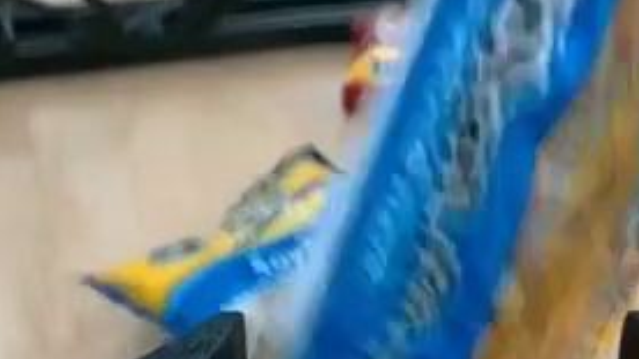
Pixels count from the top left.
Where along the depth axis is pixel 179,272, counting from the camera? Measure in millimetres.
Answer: Roughly 285 millimetres
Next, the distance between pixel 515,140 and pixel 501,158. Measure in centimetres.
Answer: Roughly 0.3 centimetres
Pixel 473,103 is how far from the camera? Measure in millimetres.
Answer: Roughly 86 millimetres
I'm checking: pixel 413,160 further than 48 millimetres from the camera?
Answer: Yes
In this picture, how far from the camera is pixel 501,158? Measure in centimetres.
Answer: Roughly 8.5 centimetres
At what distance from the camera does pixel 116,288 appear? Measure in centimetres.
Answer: Roughly 28.9 centimetres
